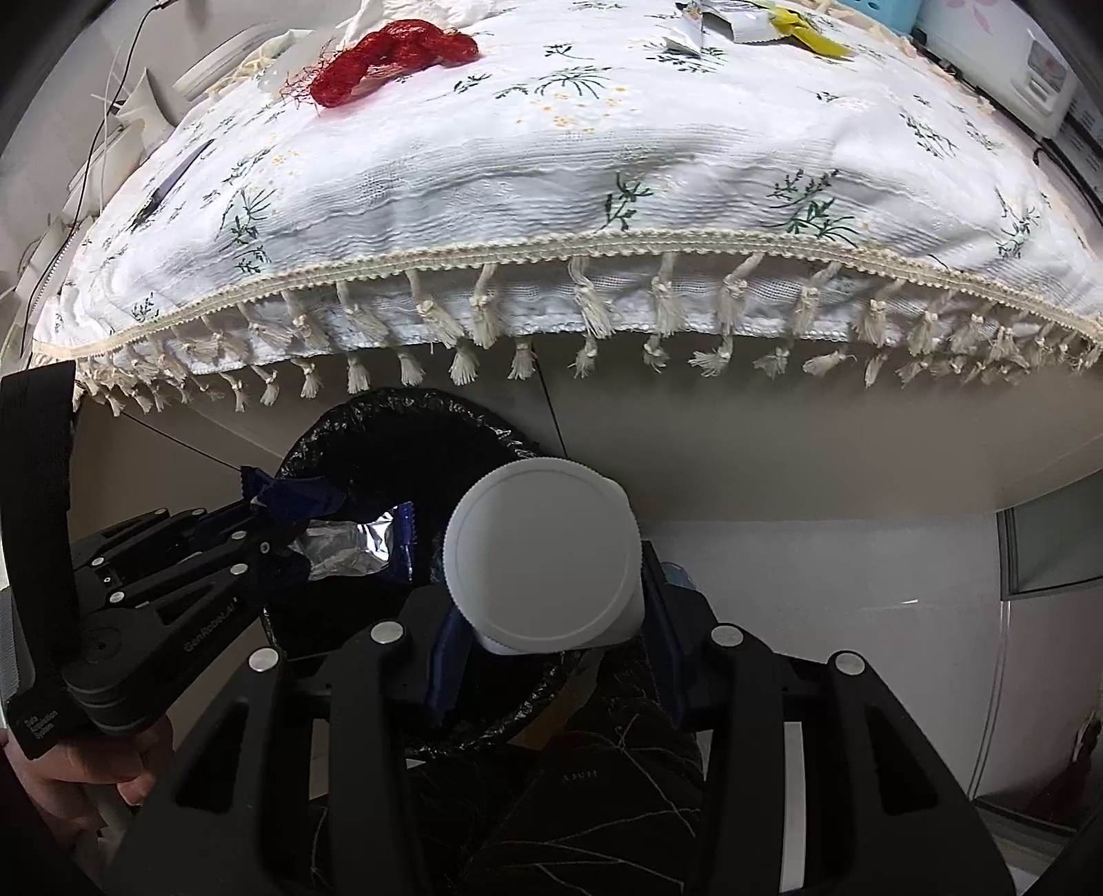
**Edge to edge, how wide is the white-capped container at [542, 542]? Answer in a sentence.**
A grasp on the white-capped container at [542, 542] requires a jaw opening of about 3.5 centimetres.

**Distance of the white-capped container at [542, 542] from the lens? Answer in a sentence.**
Along the camera's viewing axis, the white-capped container at [542, 542] is 7.4 centimetres out.

